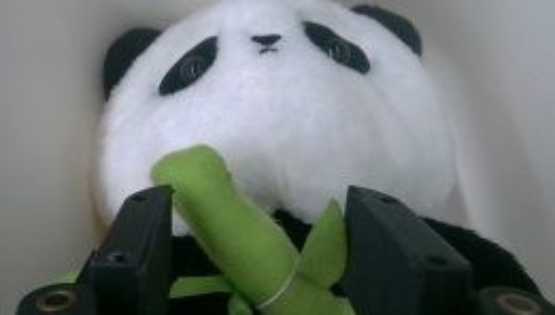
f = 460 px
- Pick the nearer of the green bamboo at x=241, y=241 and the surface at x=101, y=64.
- the green bamboo at x=241, y=241
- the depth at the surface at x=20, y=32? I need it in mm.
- 137 millimetres
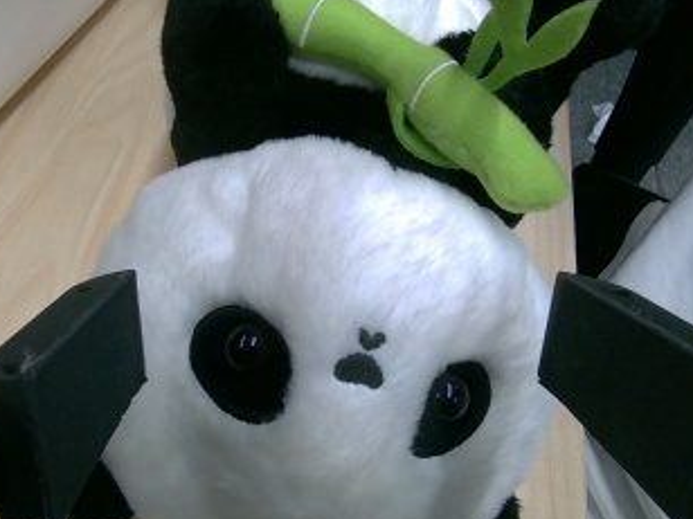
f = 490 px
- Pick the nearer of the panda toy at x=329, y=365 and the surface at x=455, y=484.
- the panda toy at x=329, y=365
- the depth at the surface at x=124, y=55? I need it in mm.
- 267 millimetres
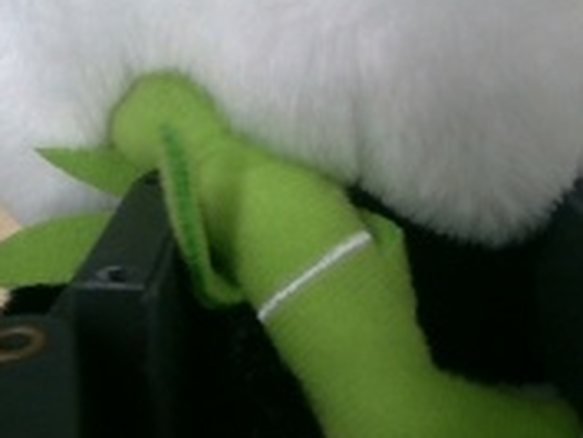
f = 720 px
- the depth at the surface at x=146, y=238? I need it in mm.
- 71 millimetres
